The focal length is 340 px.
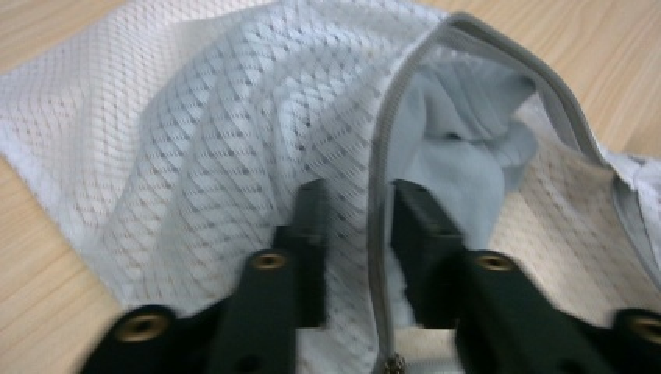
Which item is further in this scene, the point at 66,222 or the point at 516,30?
the point at 516,30

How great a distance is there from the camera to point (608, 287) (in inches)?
6.46

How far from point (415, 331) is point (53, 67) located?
0.873 feet

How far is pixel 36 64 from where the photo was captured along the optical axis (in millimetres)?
220

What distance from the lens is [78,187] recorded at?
7.05 inches

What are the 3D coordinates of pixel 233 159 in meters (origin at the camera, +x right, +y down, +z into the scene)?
(-0.038, -0.011, 0.133)

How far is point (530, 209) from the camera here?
0.185 meters

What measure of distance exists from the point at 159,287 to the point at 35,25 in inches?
9.23

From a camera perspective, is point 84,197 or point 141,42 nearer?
point 84,197

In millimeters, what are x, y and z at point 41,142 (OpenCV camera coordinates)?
(-164, -25, 190)

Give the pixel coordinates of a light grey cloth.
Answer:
(468, 156)

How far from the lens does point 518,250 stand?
0.173 meters

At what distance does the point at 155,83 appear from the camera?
0.695 ft

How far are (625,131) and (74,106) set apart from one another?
339 millimetres

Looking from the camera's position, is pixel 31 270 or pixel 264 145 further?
pixel 31 270

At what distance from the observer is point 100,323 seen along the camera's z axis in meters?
0.151

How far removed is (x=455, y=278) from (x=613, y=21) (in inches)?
12.22

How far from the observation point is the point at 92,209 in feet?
0.567
